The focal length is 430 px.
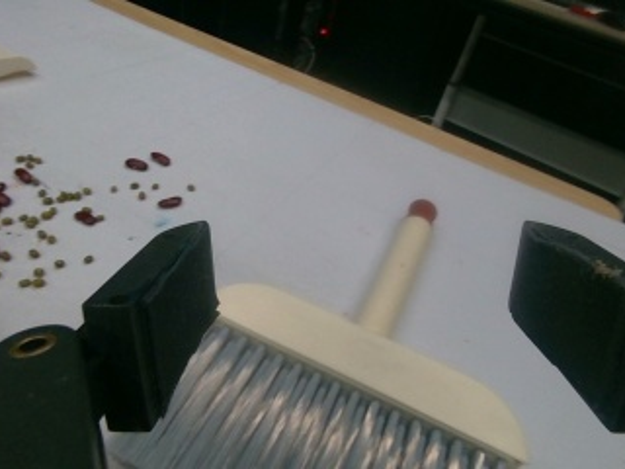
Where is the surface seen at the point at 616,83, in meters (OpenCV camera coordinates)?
(0.989, -0.493, 1.334)

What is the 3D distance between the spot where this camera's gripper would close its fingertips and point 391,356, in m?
0.12

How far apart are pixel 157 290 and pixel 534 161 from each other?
1.78m

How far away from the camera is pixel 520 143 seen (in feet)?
5.19

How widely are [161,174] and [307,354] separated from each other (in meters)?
0.18

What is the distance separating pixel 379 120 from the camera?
507 mm

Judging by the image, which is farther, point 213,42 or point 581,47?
point 581,47

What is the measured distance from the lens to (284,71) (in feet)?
1.87

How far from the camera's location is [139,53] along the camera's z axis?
467mm

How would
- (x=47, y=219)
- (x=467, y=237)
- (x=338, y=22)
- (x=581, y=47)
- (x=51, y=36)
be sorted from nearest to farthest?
(x=47, y=219) < (x=467, y=237) < (x=51, y=36) < (x=581, y=47) < (x=338, y=22)

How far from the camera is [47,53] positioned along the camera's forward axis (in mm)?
424

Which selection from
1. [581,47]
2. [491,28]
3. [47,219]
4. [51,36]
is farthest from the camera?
[491,28]

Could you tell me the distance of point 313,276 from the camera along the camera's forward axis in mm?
264

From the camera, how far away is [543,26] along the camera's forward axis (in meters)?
0.99

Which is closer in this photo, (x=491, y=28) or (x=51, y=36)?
(x=51, y=36)

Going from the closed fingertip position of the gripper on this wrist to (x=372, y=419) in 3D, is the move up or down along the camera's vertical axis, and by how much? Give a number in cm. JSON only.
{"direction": "down", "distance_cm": 7.8}

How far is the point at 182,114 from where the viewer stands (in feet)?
1.26

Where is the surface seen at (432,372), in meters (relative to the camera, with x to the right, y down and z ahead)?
(0.062, 0.070, 0.214)

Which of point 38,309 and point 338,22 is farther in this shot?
point 338,22

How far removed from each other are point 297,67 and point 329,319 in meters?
1.89

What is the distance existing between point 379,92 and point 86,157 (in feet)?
5.57

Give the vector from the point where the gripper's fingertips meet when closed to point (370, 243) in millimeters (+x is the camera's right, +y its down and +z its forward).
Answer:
(28, -2, 187)

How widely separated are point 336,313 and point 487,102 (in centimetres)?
156.5

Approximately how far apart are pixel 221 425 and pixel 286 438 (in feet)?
0.09

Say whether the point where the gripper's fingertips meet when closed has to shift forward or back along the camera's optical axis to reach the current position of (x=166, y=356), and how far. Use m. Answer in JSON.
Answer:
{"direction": "back", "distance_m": 0.037}

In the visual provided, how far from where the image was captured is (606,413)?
71 millimetres

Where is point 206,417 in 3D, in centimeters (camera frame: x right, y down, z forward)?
(-4.6, 7.9, 18.4)
